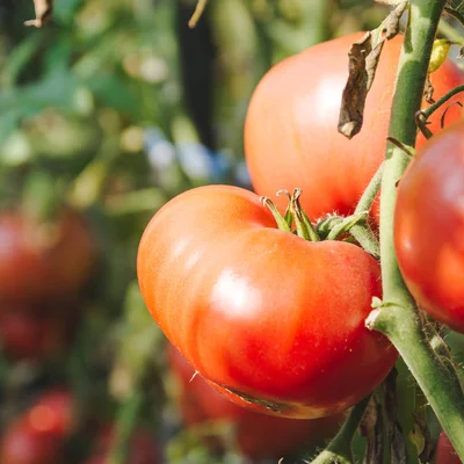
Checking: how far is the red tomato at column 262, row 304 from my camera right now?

526 millimeters

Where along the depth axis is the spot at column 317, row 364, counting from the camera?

523 millimeters

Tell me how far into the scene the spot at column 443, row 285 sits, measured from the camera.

473 millimeters

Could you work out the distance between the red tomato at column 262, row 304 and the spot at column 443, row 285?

76 millimeters

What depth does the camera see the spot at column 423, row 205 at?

475 millimeters

